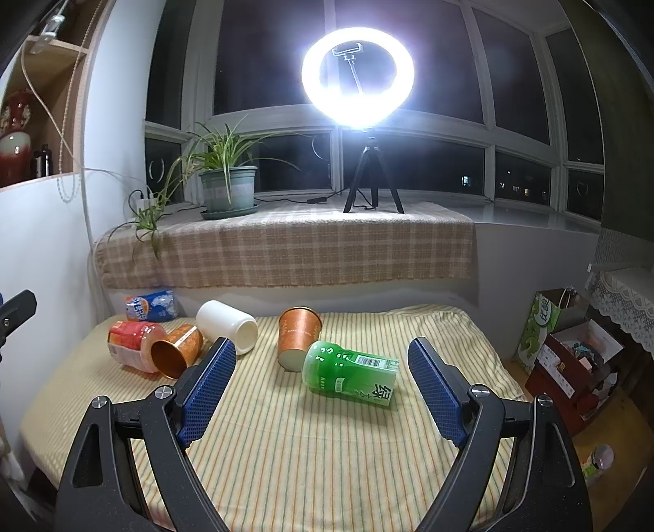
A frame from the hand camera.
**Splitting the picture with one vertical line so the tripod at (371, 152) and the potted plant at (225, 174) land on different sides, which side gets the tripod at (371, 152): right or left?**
right

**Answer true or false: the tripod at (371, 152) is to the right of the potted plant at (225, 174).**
true

